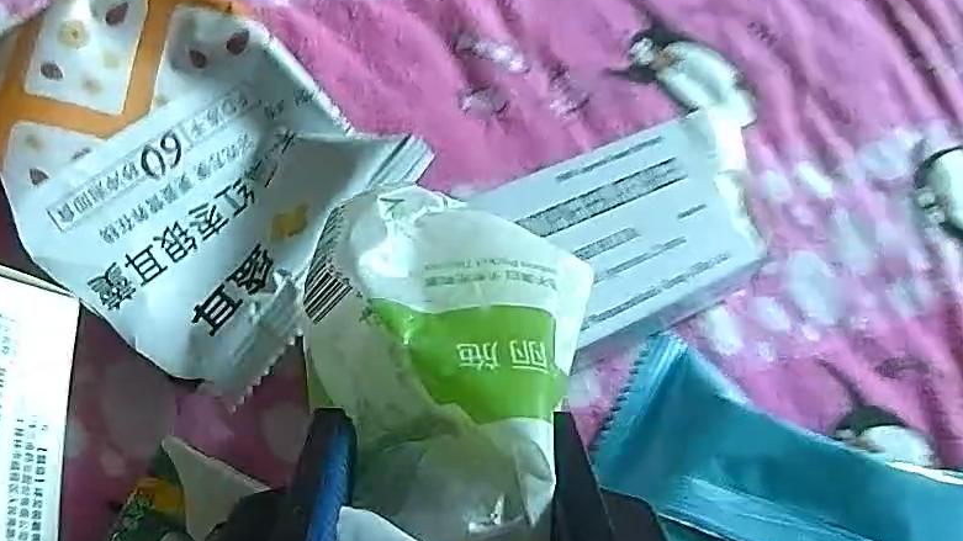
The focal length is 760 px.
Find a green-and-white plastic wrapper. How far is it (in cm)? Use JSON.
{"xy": [440, 313], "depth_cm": 12.1}
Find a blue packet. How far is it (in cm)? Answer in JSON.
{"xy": [831, 530], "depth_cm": 13.9}
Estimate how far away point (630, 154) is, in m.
0.20
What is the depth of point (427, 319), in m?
0.12
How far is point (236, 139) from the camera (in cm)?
19.0
